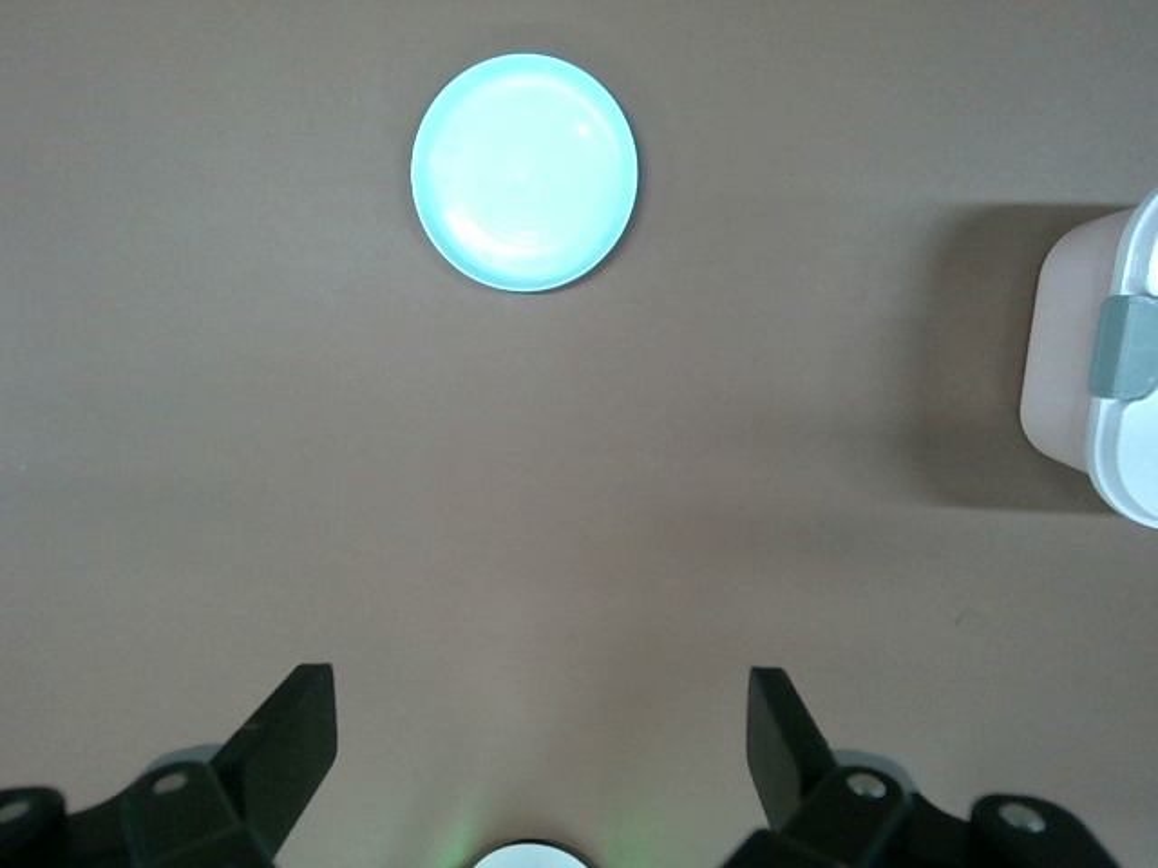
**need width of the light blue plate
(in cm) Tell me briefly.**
About 18.5 centimetres.

